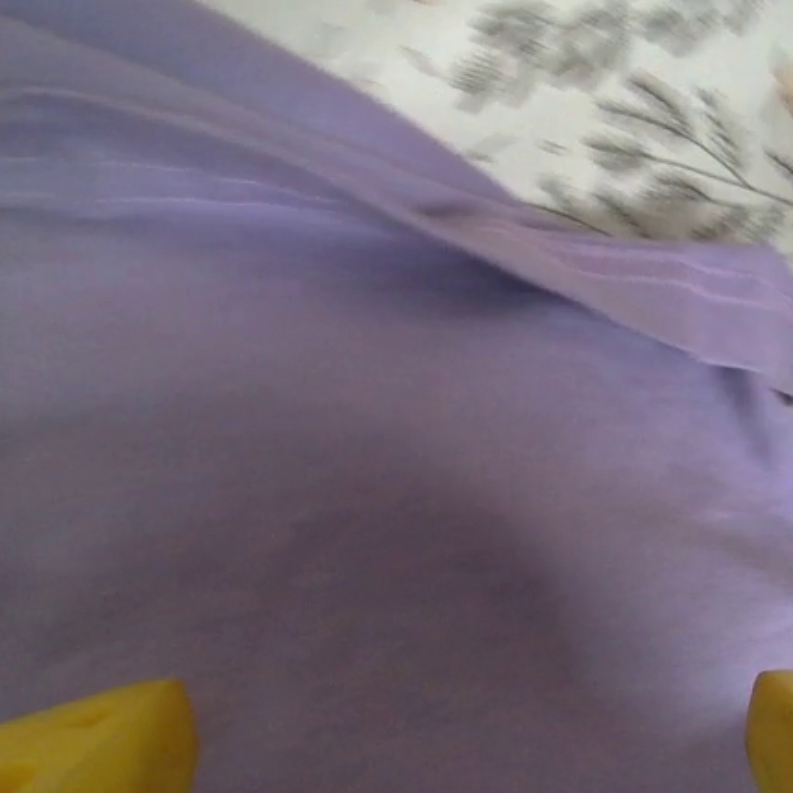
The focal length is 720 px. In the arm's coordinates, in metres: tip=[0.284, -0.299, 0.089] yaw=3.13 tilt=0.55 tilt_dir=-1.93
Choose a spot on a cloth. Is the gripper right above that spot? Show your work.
Cloth: pixel (252, 407)
Where the gripper would land: (426, 643)
Error right in the picture ≈ -0.033 m
Error up in the picture ≈ 0.046 m
Picture right, in the arm's axes = (cos(yaw), sin(yaw)) = (cos(3.13), sin(3.13)) = (-1.000, 0.012)
Picture up, in the arm's axes = (-sin(yaw), cos(yaw)) = (-0.012, -1.000)
Move = error right * picture right + error up * picture up = -0.033 * (-1.000, 0.012) + 0.046 * (-0.012, -1.000) = (0.032, -0.046) m
Goal = tip + move = (0.284, -0.299) + (0.032, -0.046) = (0.316, -0.345) m
Distance to move = sqrt(0.032^2 + (-0.046)^2) = 0.056 m
Lined up (within 0.02 m)? 0.056 >= 0.02, so no
